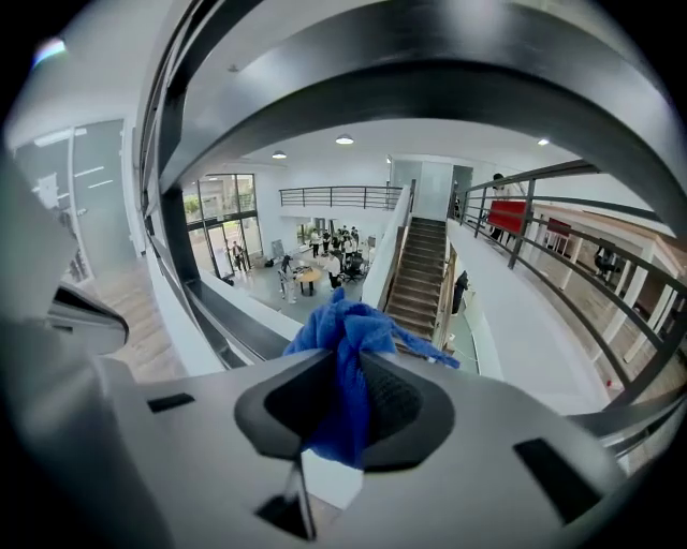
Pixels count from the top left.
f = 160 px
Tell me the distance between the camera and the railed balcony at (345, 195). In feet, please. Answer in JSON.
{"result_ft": 21.1}
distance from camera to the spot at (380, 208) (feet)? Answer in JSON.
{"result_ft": 19.5}
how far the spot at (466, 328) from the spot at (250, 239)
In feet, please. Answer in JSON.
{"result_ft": 31.1}
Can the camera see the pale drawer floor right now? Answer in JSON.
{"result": false}
